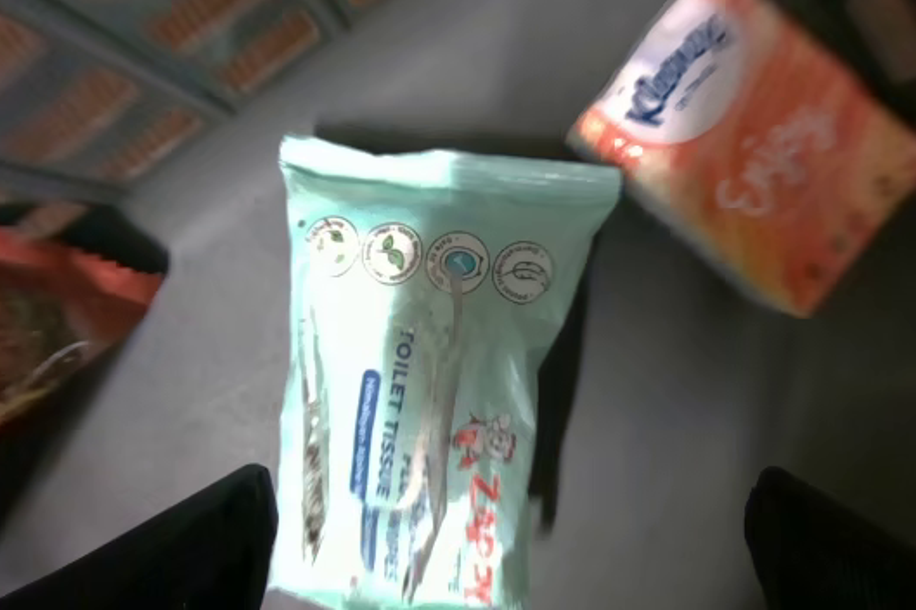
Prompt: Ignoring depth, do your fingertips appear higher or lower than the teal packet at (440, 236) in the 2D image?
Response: lower

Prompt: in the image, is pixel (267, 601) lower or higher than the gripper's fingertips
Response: lower

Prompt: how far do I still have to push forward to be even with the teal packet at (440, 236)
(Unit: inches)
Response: 2.0 in

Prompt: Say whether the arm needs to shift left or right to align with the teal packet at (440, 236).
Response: left

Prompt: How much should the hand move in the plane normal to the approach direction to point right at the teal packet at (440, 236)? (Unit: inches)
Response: left 0.6 in, then up 1.1 in

